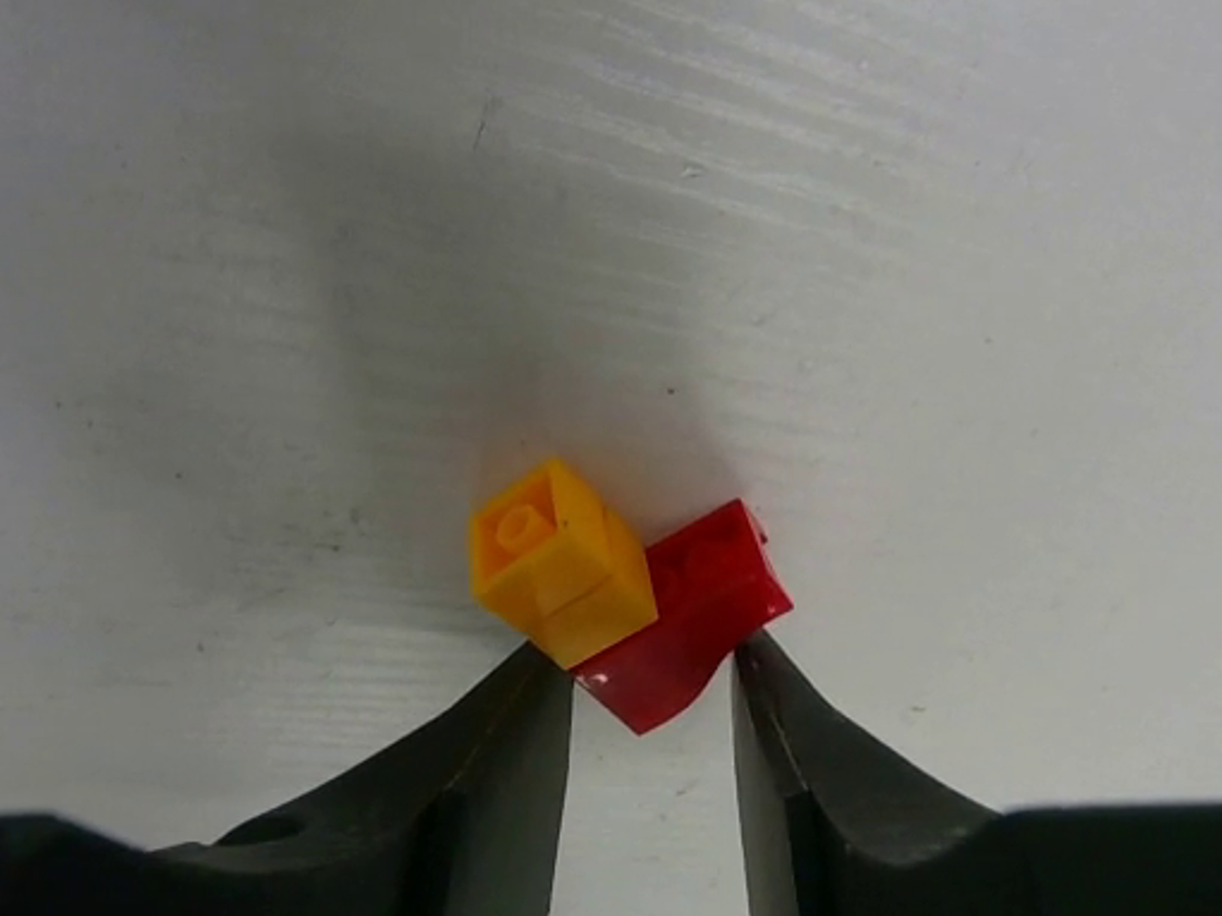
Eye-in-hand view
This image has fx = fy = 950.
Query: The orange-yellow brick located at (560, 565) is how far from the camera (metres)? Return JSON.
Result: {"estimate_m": 0.118}
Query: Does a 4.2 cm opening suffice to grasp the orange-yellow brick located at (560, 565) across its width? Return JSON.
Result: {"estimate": true}
